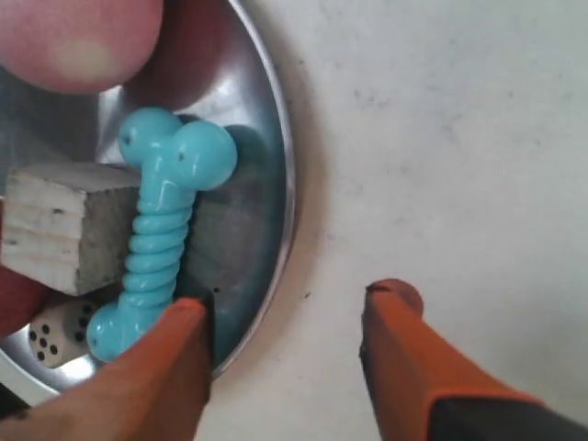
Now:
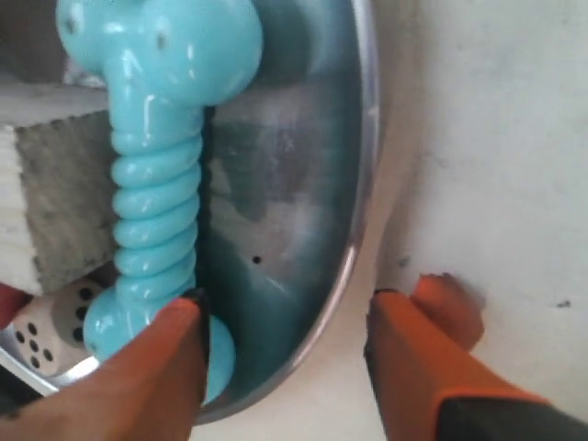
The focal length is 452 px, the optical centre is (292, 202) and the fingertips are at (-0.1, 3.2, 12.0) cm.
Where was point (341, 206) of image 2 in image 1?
[271, 256]
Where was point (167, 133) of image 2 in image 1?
[172, 203]
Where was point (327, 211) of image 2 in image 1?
[262, 261]
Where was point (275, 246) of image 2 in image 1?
[229, 281]
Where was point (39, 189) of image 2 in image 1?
[90, 229]
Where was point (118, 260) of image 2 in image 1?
[124, 280]
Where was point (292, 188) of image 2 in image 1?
[243, 244]
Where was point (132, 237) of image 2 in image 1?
[138, 264]
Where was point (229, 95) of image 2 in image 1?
[213, 186]
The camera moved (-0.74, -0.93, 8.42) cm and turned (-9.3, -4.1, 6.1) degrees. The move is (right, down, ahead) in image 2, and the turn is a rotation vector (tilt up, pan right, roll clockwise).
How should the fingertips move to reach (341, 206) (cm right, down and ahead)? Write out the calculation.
Same point in image 1: (271, 256)
Lens distortion: small
Without the rotation = (271, 256) rotated by (9.3, 4.1, -6.1) degrees = (305, 183)
Shift in x = 305 - 341 = -36 px
Pixels from centre = 305 - 292 = 13 px
Depth = (focal length × move right - pixels from centre × move ahead) / shift = (452 × (-0.74) - 13 × 8.42) / (-36) = (-334.48 - 109.46) / (-36) = -443.94 / (-36) = 12.3 cm
Right of the camera = (x - centre x) × depth / focal length = (341 - 292) × 12.3 / 452 = 1.3 cm
Down from the camera = (y - centre y) × depth / focal length = (206 - 202) × 12.3 / 452 = 0.1 cm
Offset = (right, down, depth) - fingertips = (1.3, 0.1, 12.3) - (-0.1, 3.2, 12.0) = (1.4, -3.1, 0.3) cm
If I closed now, would that point be between the fingertips? no
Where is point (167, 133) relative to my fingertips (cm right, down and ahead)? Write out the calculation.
Same point in image 1: (172, 203)
Lens distortion: small
Without the rotation = (172, 203) rotated by (9.3, 4.1, -6.1) degrees = (202, 141)
Shift in x = 202 - 167 = 35 px
Pixels from centre = 202 - 292 = -90 px
Depth = (focal length × move right - pixels from centre × move ahead) / shift = (452 × (-0.74) - (-90) × 8.42) / 35 = (-334.48 - (-757.8)) / 35 = 423.32 / 35 = 12.1 cm
Right of the camera = (x - centre x) × depth / focal length = (167 - 292) × 12.1 / 452 = -3.3 cm
Down from the camera = (y - centre y) × depth / focal length = (133 - 202) × 12.1 / 452 = -1.8 cm
Offset = (right, down, depth) - fingertips = (-3.3, -1.8, 12.1) - (-0.1, 3.2, 12.0) = (-3.2, -5.0, 0.1) cm
If I closed now, would that point be between the fingertips? no
